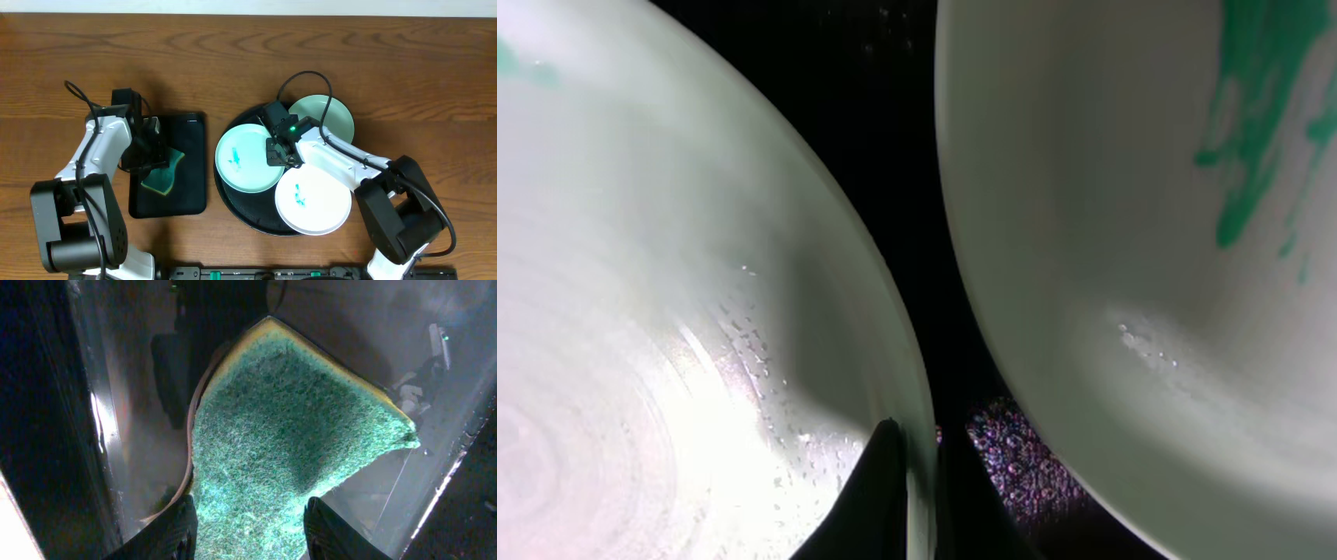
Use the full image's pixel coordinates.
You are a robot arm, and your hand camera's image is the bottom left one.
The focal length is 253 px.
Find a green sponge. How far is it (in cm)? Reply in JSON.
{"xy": [295, 436], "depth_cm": 8.4}
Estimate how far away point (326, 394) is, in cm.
7.8
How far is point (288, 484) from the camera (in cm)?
9.3
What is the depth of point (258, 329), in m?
0.079
